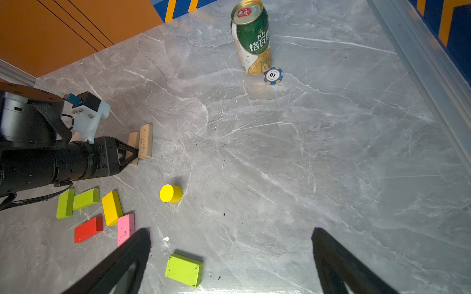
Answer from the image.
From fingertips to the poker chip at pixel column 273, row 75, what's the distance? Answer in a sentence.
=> The gap from the gripper tips to the poker chip at pixel column 273, row 75 is around 12.9 inches.
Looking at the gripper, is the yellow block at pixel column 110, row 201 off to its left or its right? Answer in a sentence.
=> Measured against the claw, the yellow block at pixel column 110, row 201 lies left.
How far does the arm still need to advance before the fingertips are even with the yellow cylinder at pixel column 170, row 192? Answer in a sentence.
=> The yellow cylinder at pixel column 170, row 192 lies ahead of the gripper tips, along the gripper axis, by 6.8 inches.
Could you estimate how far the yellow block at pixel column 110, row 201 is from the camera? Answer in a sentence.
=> The distance between the camera and the yellow block at pixel column 110, row 201 comes out to 14.1 inches.
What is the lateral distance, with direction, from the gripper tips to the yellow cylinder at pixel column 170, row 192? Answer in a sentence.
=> The arm's lateral step to align the jaws with the yellow cylinder at pixel column 170, row 192 is 4.2 inches to the left.
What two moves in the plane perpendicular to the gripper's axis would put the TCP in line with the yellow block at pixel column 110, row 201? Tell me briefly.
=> Shift 10.1 inches to the left and 7.1 inches down.
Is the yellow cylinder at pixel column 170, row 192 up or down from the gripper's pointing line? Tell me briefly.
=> You'd move down.
